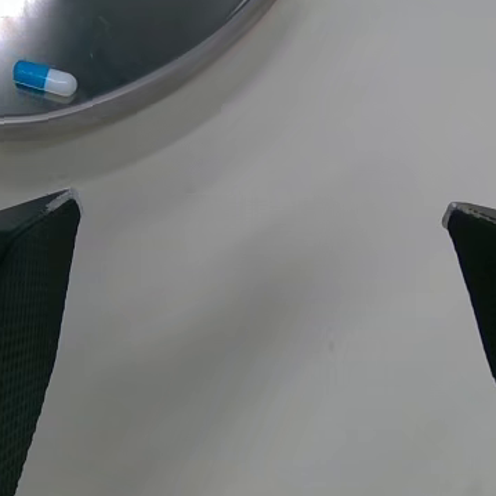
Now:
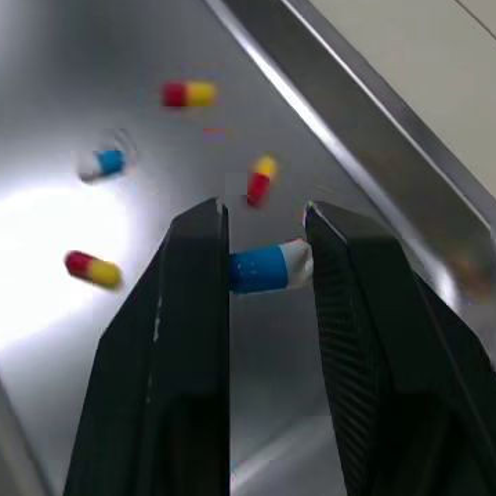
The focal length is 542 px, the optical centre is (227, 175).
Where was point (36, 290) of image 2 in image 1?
out of view
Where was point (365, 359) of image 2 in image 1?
on the gripper
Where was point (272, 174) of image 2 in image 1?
out of view
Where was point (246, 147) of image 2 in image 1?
out of view
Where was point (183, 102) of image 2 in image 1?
out of view
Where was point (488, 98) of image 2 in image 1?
out of view
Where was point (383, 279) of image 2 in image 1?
on the gripper
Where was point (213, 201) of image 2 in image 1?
on the gripper
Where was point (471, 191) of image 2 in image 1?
out of view
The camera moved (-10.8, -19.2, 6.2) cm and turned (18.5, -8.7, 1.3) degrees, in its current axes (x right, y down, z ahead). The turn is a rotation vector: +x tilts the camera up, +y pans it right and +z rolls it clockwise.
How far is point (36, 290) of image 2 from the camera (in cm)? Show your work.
In image 1: out of view, so can't triangulate
Depth ~ 19.1 cm
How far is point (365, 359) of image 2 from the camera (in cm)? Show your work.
In image 1: it moves with the camera, so can't triangulate
Depth ~ 6.3 cm
